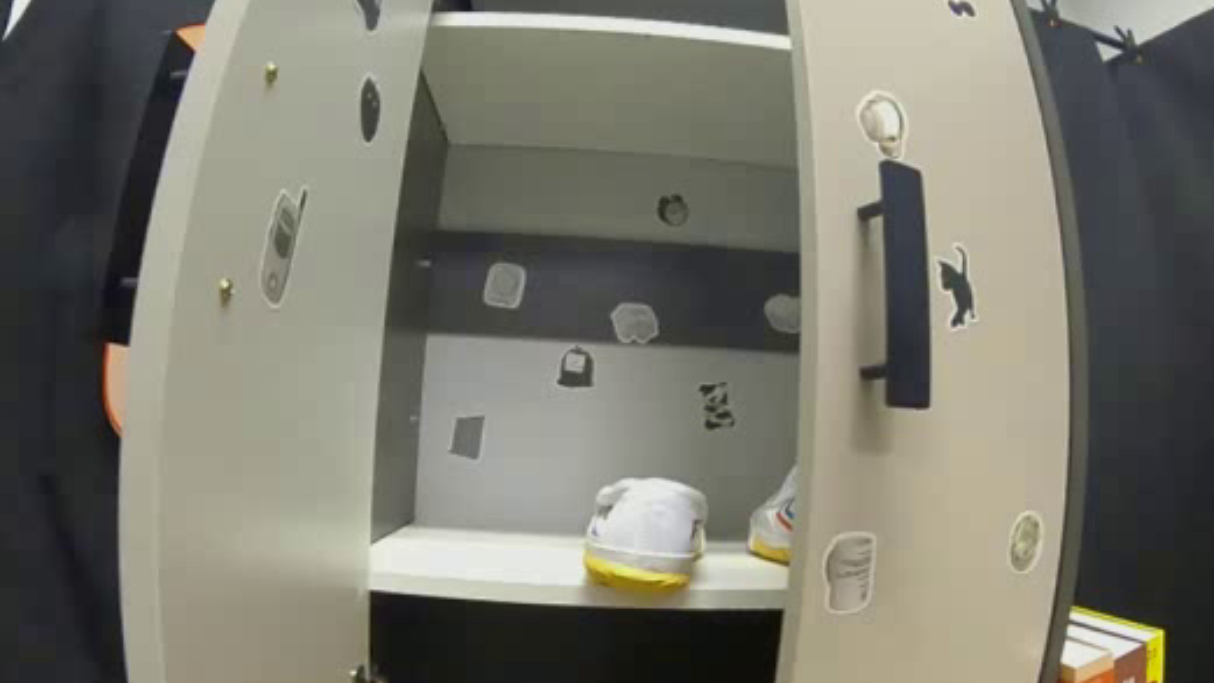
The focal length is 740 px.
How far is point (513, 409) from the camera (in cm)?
74.0
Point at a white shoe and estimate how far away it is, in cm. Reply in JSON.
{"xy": [644, 530], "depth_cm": 43.8}
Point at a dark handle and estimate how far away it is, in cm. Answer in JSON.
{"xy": [905, 210], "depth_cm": 37.3}
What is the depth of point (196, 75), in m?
0.211
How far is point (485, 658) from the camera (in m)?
0.768
